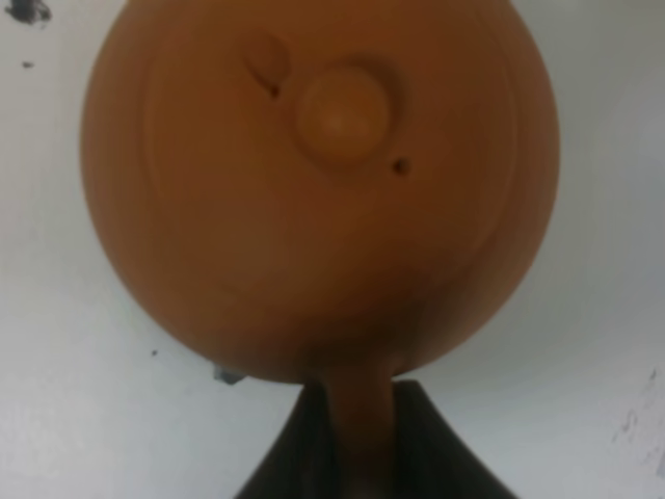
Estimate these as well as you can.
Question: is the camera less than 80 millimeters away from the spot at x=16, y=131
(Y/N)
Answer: N

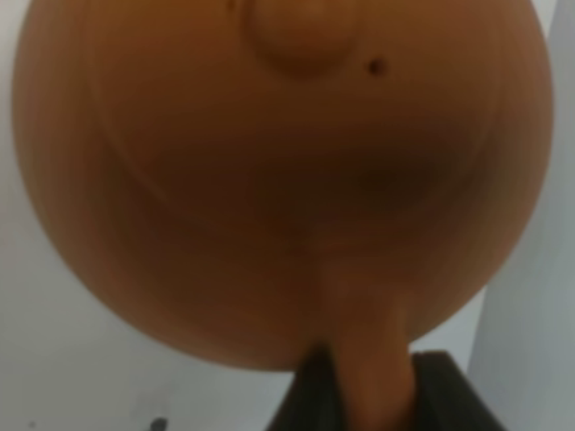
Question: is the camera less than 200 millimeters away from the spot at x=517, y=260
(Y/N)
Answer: N

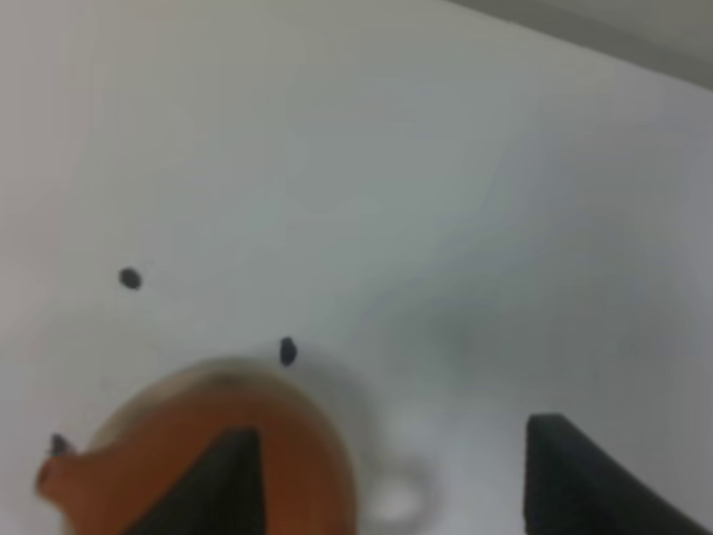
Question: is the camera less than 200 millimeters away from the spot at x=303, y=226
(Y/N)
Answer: N

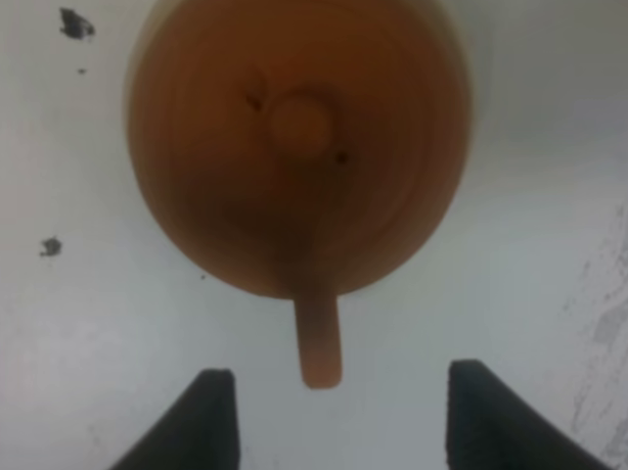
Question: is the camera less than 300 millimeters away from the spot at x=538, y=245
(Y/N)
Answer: Y

